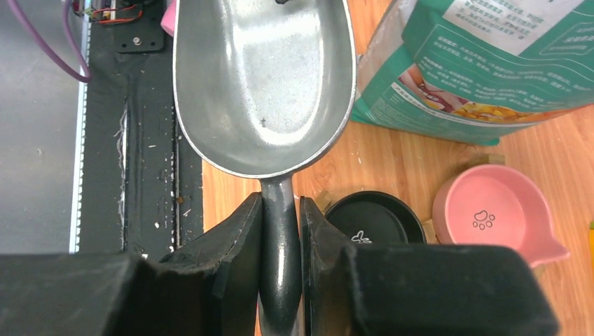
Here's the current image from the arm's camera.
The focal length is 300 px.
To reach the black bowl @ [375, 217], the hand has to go right.
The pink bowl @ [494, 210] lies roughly 344 millimetres from the fingertips.
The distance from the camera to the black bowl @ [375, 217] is 368 millimetres.
